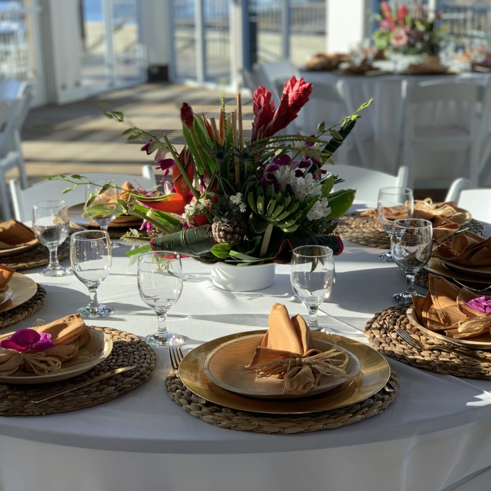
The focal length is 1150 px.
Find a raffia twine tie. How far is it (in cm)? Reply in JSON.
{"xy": [313, 362], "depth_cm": 179.6}
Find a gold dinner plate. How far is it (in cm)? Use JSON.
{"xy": [303, 405], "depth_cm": 177.0}
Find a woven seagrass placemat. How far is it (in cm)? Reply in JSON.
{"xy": [279, 422], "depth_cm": 174.1}
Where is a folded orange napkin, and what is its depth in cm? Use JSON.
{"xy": [40, 361], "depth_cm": 186.6}
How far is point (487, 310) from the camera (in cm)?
200.1
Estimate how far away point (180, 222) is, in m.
2.26
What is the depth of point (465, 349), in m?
1.95
